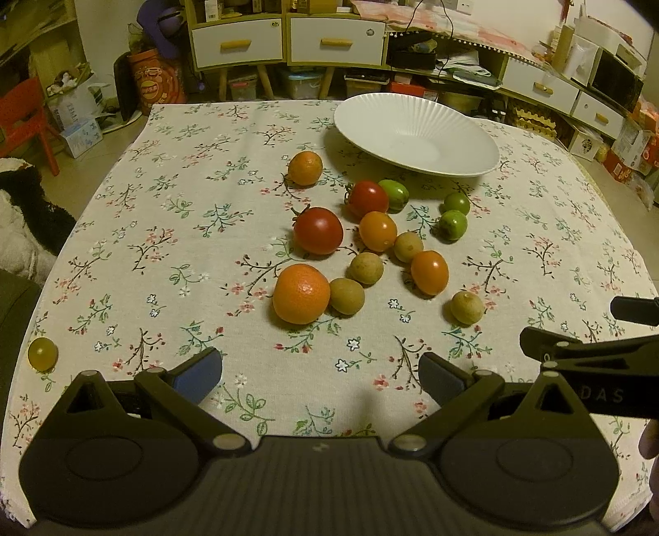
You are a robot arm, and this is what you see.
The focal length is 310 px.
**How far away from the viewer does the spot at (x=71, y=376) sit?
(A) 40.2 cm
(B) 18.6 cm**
B

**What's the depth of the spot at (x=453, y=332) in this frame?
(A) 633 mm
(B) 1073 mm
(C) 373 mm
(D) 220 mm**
D

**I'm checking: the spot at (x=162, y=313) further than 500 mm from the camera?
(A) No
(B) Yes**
A

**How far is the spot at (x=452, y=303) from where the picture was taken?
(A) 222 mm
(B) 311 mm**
A

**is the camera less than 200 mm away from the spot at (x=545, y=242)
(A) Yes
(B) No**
B

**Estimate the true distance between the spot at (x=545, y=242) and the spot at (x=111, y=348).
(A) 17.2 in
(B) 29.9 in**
A

